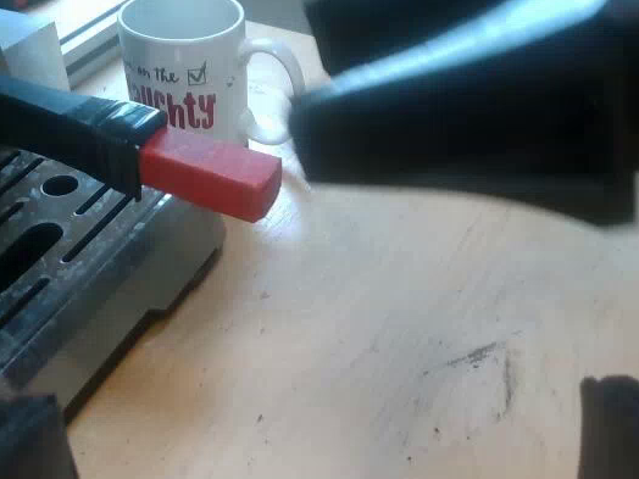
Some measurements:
* **the white mug at (174, 68) depth (from camera):** 46.1 cm
* **point (539, 50) depth value:** 14.3 cm
* **the pale wooden table at (388, 362) vs point (516, 149) farther:** The pale wooden table at (388, 362)
* **depth reading for point (120, 464):** 33.0 cm
* **spatial distance the white mug at (174, 68) to the pale wooden table at (388, 362):** 22.4 cm
* **lens-to-point (610, 293) distance:** 43.2 cm
* **point (157, 418) range from camera:** 35.0 cm
* **distance camera to point (95, 407):** 35.4 cm
